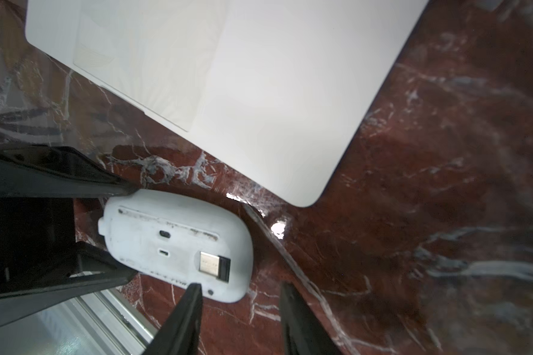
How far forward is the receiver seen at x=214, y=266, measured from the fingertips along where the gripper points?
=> 2.0 cm.
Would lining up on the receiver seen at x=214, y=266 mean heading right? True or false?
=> False.
